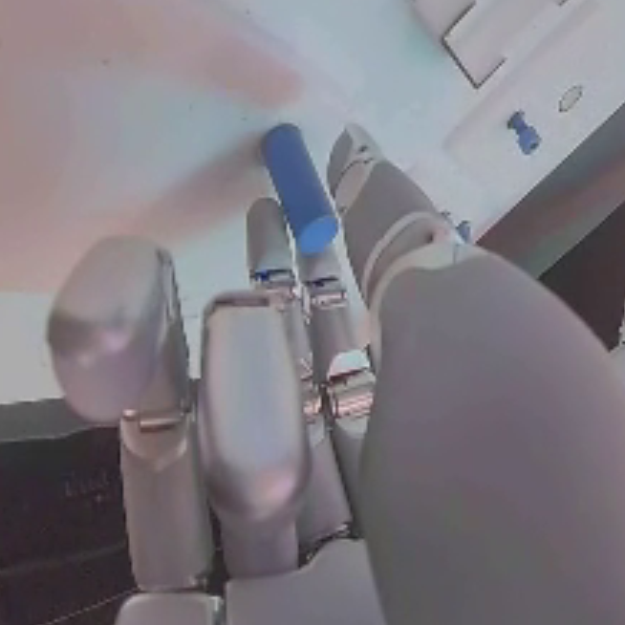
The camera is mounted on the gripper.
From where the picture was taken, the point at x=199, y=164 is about 15 cm away.
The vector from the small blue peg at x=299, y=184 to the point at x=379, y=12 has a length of 6 cm.
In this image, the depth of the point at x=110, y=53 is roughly 10 cm.
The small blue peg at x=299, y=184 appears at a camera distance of 13 cm.
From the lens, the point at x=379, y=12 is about 13 cm away.
